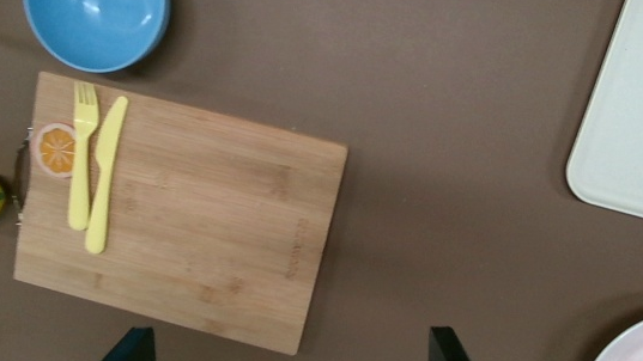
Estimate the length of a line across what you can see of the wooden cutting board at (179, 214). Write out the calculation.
True size ≈ 32.3 cm
Edge pixels: (31, 176), (322, 251)
Size in the image = sqrt((322 - 31)^2 + (251 - 176)^2) = 301 px
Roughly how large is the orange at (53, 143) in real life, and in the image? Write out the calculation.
True size ≈ 5.6 cm
Edge pixels: (53, 123), (53, 176)
Size in the image = 176 - 123 = 53 px
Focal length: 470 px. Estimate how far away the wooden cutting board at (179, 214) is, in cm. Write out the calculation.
Depth = focal length * true size / size in the image = 470 * 32.3 / 301 = 50.4 cm
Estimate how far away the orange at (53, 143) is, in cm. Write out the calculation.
Depth = focal length * true size / size in the image = 470 * 5.6 / 53 = 49.7 cm
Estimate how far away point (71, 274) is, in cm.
51.1
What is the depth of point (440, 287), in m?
0.491
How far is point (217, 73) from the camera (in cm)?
47.7
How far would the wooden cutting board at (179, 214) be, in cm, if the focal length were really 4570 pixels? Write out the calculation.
Depth = focal length * true size / size in the image = 4570 * 32.3 / 301 = 490.4 cm
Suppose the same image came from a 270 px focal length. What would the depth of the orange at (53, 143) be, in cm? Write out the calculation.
Depth = focal length * true size / size in the image = 270 * 5.6 / 53 = 28.5 cm
